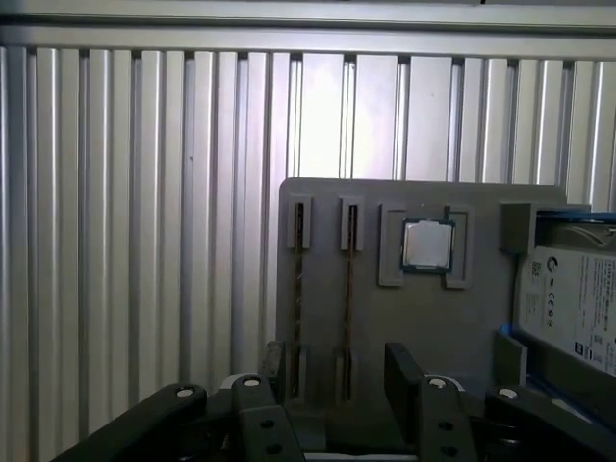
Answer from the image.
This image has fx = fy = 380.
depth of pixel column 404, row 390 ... 11.7 cm.
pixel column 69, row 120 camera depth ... 28.5 cm.
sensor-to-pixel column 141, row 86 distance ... 28.5 cm.
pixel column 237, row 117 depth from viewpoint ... 28.1 cm.
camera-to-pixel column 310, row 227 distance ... 25.9 cm.
